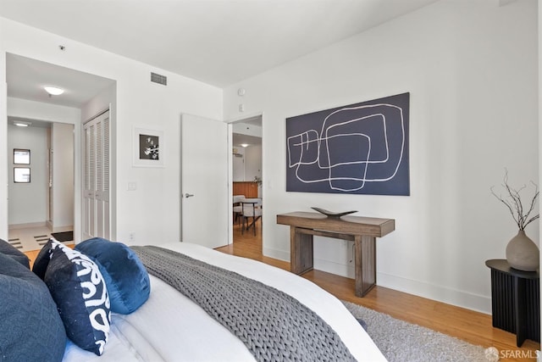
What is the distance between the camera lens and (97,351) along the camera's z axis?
0.89 meters

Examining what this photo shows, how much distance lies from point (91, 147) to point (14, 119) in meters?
2.29

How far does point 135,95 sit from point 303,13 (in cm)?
237

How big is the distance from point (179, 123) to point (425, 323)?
3.78 m

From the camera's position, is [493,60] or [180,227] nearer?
[493,60]

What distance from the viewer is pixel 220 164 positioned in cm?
453

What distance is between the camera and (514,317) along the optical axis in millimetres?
1894

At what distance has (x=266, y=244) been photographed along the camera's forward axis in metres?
3.95

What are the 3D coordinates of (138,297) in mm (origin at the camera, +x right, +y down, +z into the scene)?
(-535, 471, 1107)

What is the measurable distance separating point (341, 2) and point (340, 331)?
2611 millimetres

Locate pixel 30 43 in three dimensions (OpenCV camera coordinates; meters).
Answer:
(-2.47, -1.41, 2.82)

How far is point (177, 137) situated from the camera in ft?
13.4

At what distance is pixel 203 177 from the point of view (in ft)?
14.0

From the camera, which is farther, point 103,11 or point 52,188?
point 52,188

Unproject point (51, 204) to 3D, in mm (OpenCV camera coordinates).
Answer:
(-5019, 542, 6270)

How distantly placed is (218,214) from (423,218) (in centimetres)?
296

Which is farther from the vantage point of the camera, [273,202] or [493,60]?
[273,202]

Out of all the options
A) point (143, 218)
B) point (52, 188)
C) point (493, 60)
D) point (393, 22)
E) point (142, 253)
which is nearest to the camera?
point (142, 253)

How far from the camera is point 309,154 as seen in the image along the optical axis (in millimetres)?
3418

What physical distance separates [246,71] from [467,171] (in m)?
2.98

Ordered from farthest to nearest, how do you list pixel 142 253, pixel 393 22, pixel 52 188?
pixel 52 188
pixel 393 22
pixel 142 253

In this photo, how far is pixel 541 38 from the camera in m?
1.50

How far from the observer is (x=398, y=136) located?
8.80 feet
